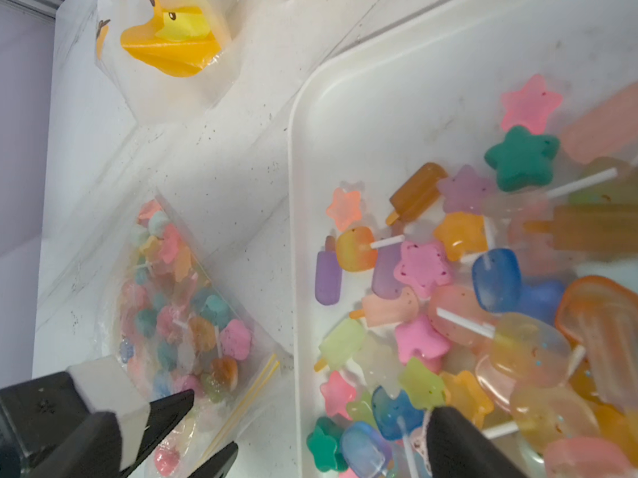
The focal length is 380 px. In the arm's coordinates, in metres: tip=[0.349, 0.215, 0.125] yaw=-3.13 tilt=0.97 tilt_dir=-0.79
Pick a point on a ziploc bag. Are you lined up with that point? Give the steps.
Ziploc bag: pixel (186, 342)
Where the gripper would land if lowered vertically: (425, 373)
Offset right in the picture ≈ -0.179 m
Offset up in the picture ≈ -0.008 m (measured in the arm's xy plane; from this camera angle, the point appears above the landing spot)
Picture right, in the arm's axes = (cos(yaw), sin(yaw)) = (cos(-3.13), sin(-3.13)) = (-1.000, -0.012)
Picture up, in the arm's axes = (-sin(yaw), cos(yaw)) = (0.012, -1.000)
Move = offset right × picture right + offset up × picture up = -0.179 × (-1.000, -0.012) + (-0.008) × (0.012, -1.000) = (0.179, 0.010) m
Goal = tip + move = (0.349, 0.215) + (0.179, 0.010) = (0.528, 0.225) m
Length of the move = √(0.179² + 0.010²) = 0.179 m
Lined up (within 0.02 m)? 0.179 ≥ 0.02, so no
